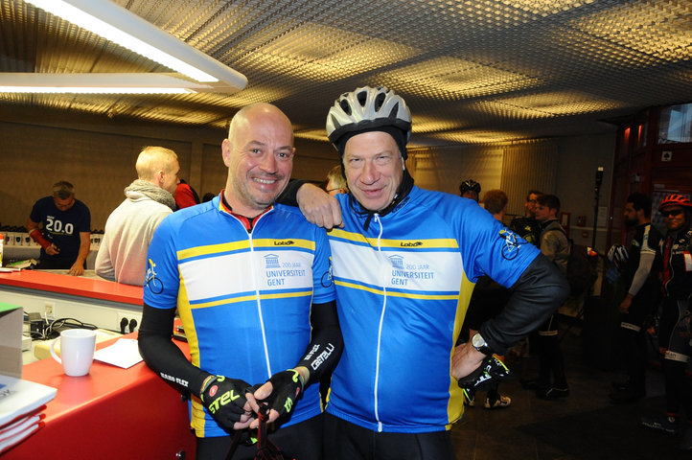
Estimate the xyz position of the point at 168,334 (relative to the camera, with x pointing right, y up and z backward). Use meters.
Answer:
(-0.55, -0.32, -1.52)

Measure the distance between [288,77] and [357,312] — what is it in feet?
14.0

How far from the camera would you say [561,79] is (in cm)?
476

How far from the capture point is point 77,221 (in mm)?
5656

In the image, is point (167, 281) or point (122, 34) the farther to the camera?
point (122, 34)

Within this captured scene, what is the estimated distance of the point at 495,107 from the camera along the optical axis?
254 inches

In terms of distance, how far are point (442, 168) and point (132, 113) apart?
6769mm

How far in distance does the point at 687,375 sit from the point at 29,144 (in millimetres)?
11013

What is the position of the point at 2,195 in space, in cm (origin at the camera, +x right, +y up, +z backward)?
(-653, 66, -937)

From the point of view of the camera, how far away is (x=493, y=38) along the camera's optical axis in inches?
147

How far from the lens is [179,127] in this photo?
34.7 feet

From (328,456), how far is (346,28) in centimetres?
306

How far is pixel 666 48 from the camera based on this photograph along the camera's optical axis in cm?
378

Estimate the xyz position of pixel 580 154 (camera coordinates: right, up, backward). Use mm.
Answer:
(4057, 1302, -8539)

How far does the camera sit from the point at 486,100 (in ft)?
19.6

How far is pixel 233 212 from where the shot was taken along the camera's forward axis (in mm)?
1592

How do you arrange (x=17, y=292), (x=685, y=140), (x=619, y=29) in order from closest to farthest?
(x=17, y=292) < (x=619, y=29) < (x=685, y=140)

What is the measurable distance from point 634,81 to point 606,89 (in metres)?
0.36

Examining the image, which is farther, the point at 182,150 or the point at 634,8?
the point at 182,150

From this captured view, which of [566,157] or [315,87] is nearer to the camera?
[315,87]

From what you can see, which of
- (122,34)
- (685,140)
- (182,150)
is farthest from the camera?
(182,150)

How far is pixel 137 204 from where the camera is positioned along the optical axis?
3.24 m

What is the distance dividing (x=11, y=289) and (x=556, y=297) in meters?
2.81
